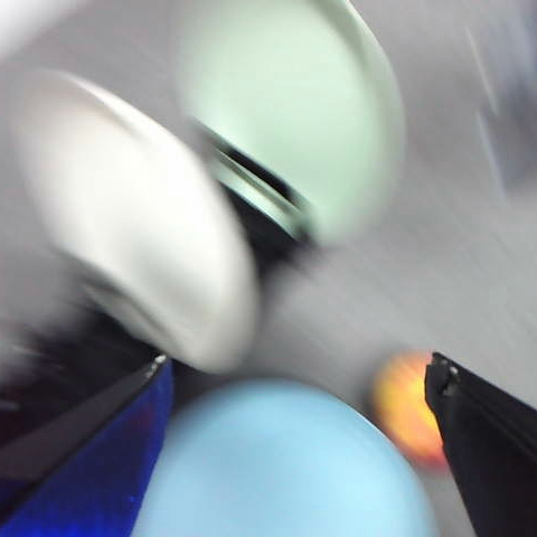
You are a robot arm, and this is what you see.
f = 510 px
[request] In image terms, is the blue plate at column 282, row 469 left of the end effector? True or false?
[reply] True
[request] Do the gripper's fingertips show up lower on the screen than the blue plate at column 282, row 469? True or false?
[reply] False
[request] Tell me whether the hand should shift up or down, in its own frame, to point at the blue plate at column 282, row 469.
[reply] Down
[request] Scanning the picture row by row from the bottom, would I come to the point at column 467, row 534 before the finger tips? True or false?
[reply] True
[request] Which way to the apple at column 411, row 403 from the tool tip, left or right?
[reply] Right
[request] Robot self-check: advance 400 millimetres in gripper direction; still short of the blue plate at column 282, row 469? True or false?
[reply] False
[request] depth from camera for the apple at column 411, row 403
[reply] 350 millimetres
